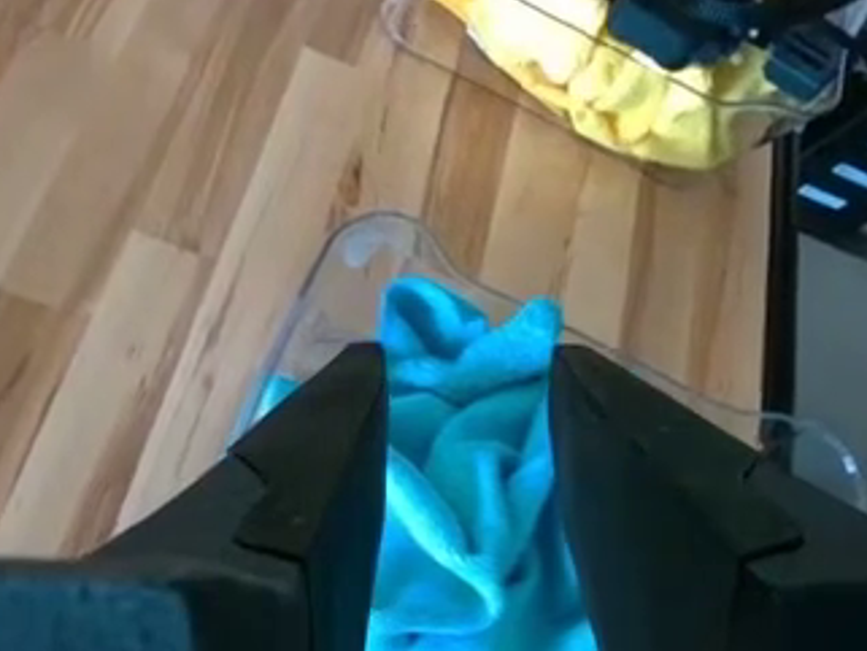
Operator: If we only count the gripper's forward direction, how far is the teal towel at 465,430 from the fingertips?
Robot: I'd say 20.1 cm.
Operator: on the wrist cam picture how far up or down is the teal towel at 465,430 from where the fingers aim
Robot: 13.3 cm down in the tool frame.
